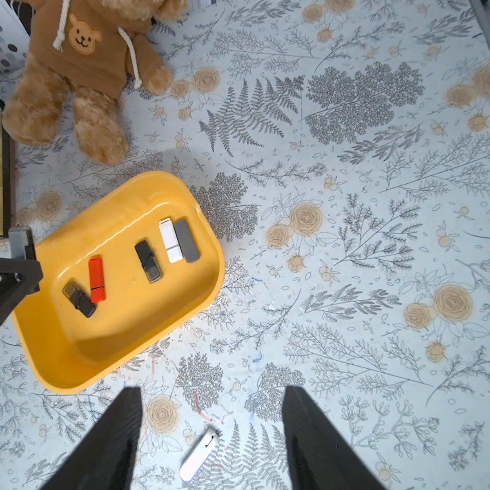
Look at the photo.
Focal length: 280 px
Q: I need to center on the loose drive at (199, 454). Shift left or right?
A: left
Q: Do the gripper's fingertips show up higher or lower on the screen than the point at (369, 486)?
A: higher
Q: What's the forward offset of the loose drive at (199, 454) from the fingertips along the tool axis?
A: 0.120 m
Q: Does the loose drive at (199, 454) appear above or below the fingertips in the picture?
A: below
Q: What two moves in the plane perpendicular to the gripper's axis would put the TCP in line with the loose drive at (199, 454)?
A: 0.016 m to the left / 0.255 m down
